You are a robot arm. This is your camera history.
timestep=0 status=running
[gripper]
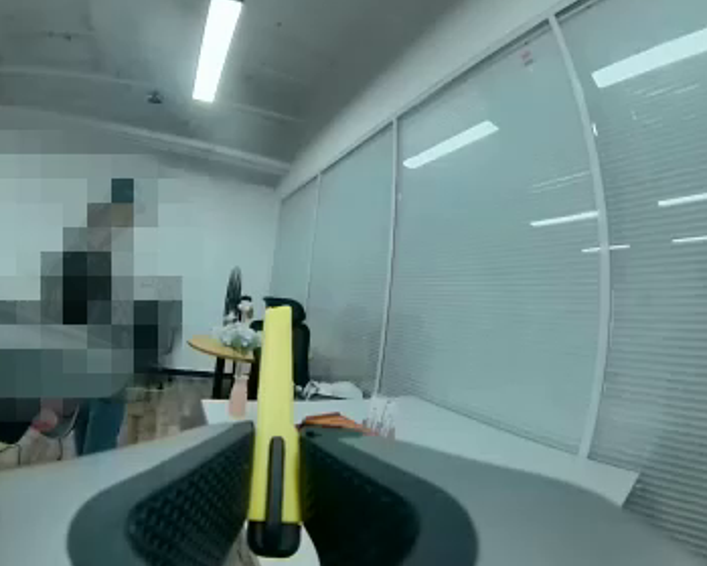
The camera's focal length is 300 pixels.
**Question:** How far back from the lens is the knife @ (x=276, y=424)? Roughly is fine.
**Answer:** 0.1 meters

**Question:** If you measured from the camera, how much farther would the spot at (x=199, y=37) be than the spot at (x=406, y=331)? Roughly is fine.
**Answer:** 0.5 meters

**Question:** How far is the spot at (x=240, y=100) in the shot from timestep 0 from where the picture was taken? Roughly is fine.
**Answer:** 3.2 meters

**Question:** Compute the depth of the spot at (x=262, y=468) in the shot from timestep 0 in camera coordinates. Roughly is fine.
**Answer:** 0.1 meters

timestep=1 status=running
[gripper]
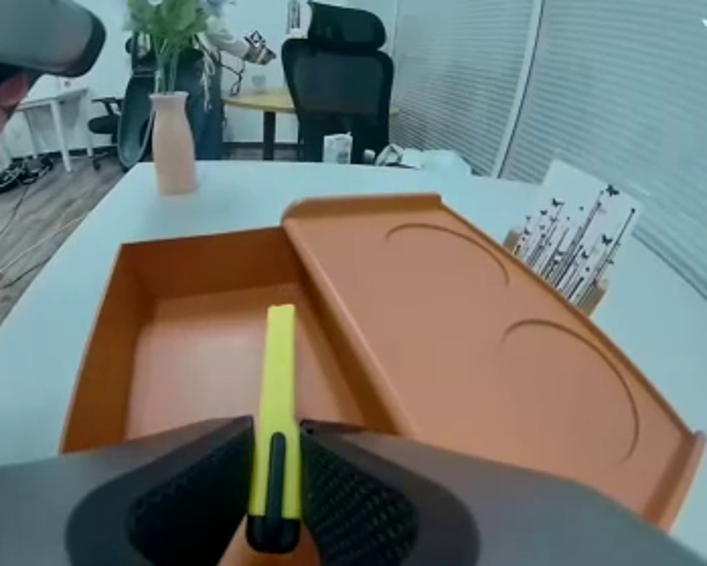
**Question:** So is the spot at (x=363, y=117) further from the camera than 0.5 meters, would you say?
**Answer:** yes

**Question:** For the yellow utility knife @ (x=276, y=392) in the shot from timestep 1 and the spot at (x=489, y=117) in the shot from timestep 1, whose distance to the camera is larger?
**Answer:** the spot at (x=489, y=117) in the shot from timestep 1

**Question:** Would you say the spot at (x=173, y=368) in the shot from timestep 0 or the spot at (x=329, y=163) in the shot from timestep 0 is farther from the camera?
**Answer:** the spot at (x=173, y=368) in the shot from timestep 0

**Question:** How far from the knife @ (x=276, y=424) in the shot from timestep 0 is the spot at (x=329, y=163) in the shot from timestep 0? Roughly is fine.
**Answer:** 2.8 meters

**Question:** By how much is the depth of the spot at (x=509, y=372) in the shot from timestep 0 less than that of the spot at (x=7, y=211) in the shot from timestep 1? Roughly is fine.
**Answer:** 0.3 meters

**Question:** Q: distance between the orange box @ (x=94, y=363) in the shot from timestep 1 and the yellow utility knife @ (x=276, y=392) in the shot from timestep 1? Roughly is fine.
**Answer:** 0.1 meters

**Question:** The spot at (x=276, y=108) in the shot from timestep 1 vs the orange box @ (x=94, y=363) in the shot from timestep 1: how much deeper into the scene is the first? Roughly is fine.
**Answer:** 1.0 meters

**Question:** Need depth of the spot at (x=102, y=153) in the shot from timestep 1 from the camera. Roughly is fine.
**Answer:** 2.6 meters

